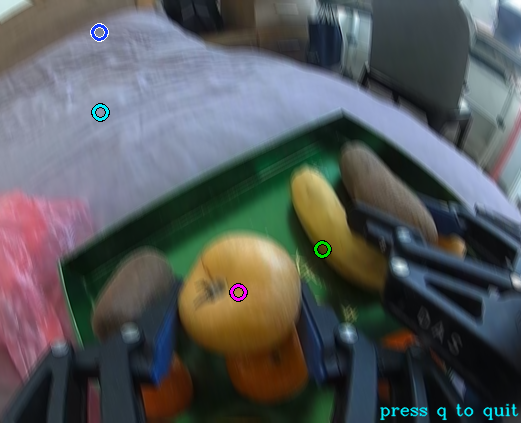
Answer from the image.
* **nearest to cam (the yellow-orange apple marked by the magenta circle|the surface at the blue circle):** the yellow-orange apple marked by the magenta circle
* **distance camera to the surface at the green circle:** 16.0 cm
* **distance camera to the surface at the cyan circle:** 31.6 cm
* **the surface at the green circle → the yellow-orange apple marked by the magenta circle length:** 8.7 cm
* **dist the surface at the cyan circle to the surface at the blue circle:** 86.8 cm
